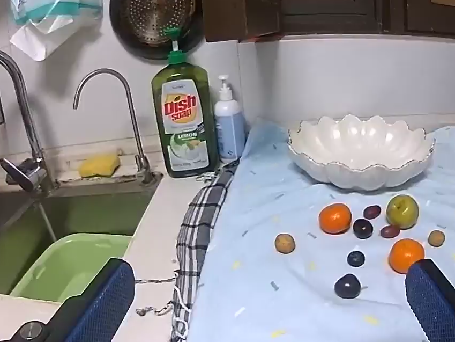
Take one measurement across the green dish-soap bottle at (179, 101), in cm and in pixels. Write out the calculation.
Physical size ~ 10.8 cm
Edge pixels: (154, 105), (209, 98)
Apparent size = sqrt((209 - 154)**2 + (105 - 98)**2) = 55 px
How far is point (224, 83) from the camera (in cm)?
64.9
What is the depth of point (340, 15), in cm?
78.7
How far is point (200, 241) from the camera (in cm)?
45.4
